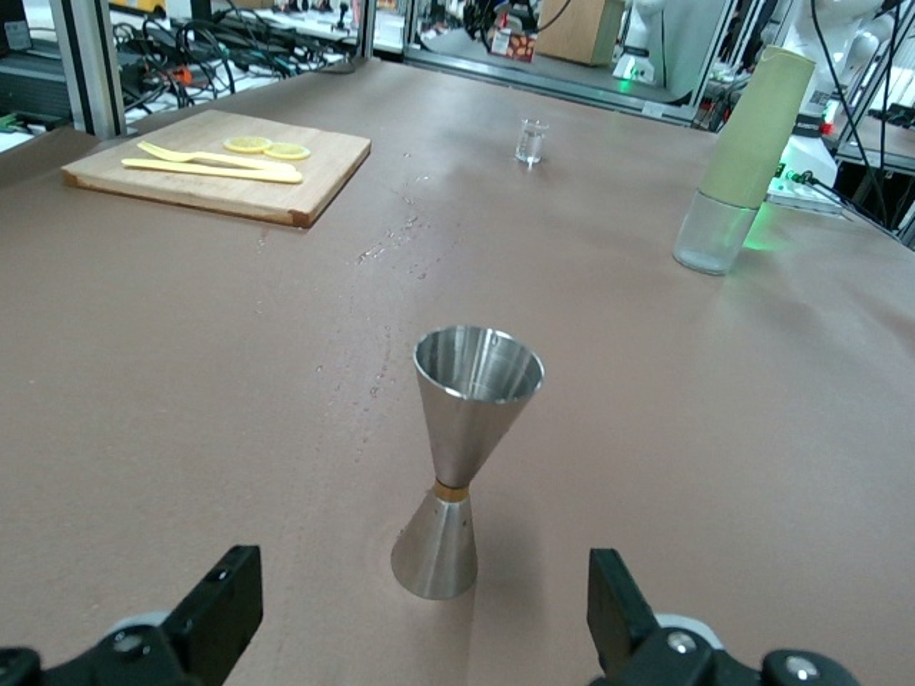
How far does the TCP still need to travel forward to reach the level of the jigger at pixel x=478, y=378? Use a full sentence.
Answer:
Depth-wise, along the approach, the jigger at pixel x=478, y=378 lies in front of the fingers by 5.8cm.
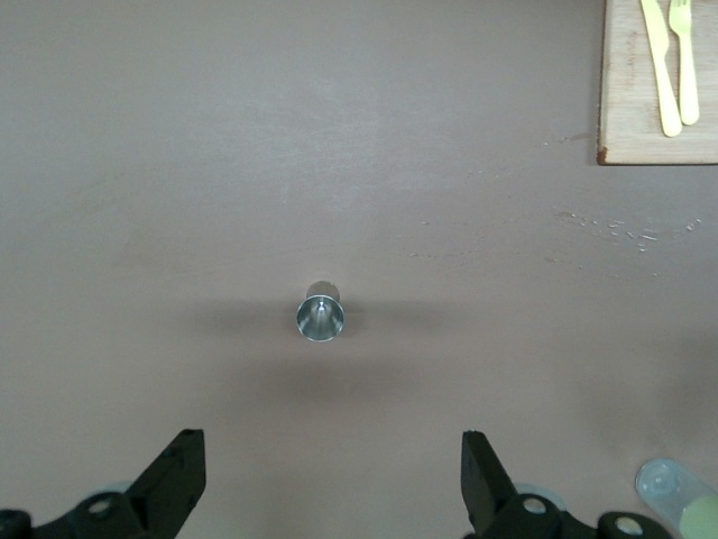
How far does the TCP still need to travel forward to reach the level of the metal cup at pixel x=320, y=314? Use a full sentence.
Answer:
Depth-wise, along the approach, the metal cup at pixel x=320, y=314 lies in front of the fingers by 27.4cm.
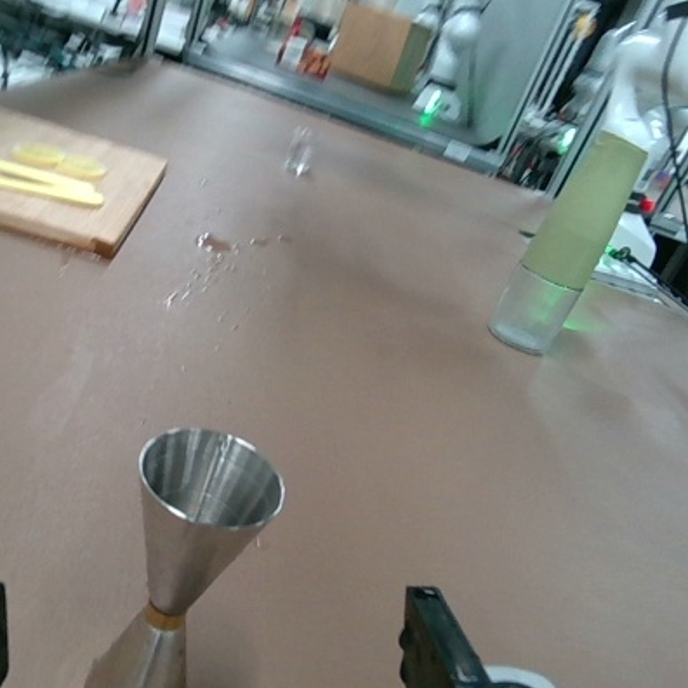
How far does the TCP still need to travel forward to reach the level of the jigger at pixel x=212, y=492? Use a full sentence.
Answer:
Depth-wise, along the approach, the jigger at pixel x=212, y=492 lies in front of the fingers by 6.8cm.
